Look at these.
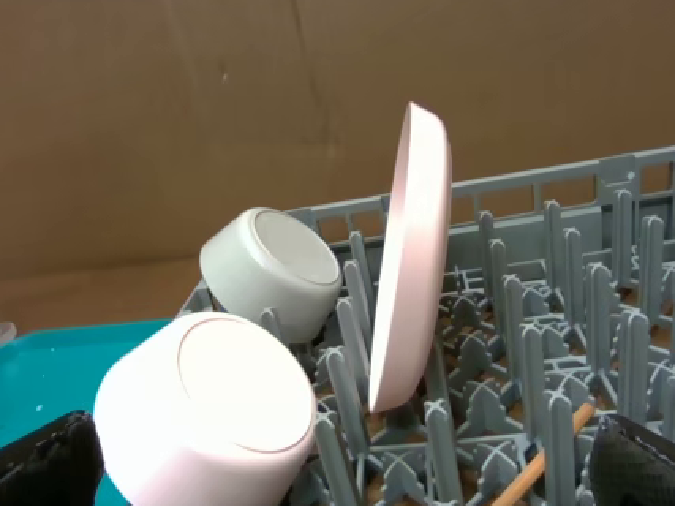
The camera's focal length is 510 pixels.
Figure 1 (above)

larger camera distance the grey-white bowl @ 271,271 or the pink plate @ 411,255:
the grey-white bowl
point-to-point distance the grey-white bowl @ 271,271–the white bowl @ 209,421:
15 centimetres
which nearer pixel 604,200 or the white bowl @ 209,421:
the white bowl @ 209,421
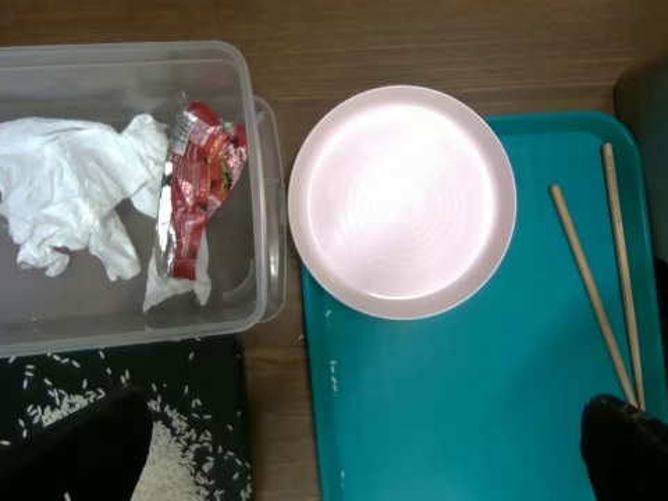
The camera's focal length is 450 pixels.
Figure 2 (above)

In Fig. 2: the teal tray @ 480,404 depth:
38 centimetres
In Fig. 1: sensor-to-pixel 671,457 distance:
7 centimetres
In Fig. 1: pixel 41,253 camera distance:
79 centimetres
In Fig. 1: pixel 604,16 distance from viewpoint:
49 centimetres
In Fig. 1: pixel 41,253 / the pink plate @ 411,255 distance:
74 centimetres
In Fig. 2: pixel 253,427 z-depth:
39 centimetres
